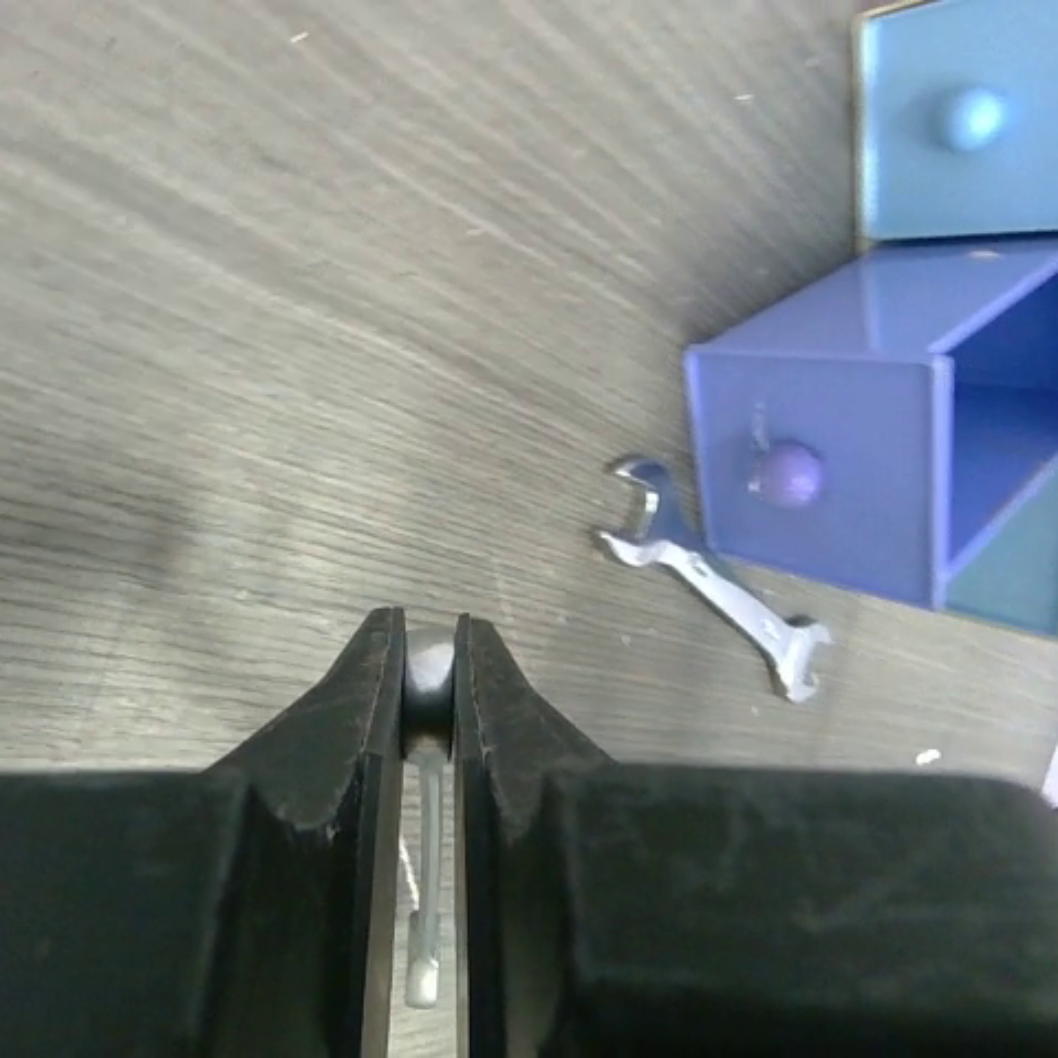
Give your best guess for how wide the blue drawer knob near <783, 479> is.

18 mm

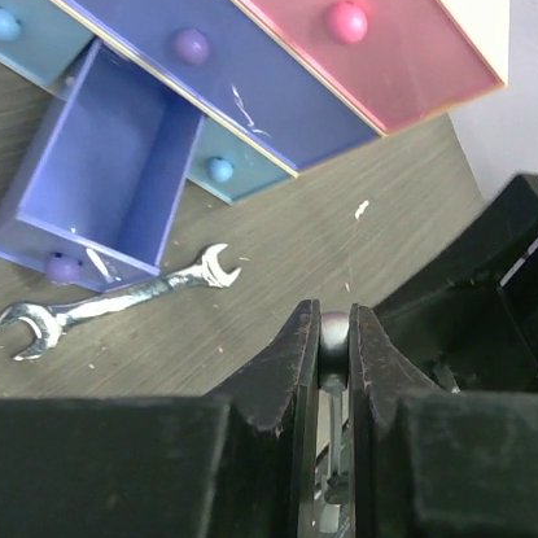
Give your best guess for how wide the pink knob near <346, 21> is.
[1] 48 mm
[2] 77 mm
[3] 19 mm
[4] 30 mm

[3]

